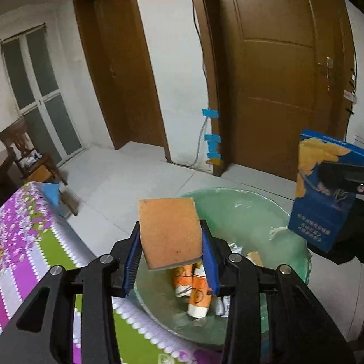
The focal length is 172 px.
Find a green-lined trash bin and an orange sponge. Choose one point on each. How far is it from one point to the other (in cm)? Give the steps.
Green-lined trash bin: at (248, 213), depth ~ 28.0 cm
Orange sponge: at (170, 233), depth ~ 10.2 cm
Difference in the image plane ~ 13.8 cm
Depth difference = 28.0 - 10.2 = 17.8 cm
Straight-line distance = sqrt(difference in the image plane**2 + depth difference**2) = sqrt(13.8**2 + 17.8**2) = 22.5 cm
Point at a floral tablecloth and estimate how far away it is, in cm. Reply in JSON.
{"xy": [30, 224], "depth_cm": 28.6}
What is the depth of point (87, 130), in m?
2.220
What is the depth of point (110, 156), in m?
1.997
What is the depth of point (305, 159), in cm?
9.6
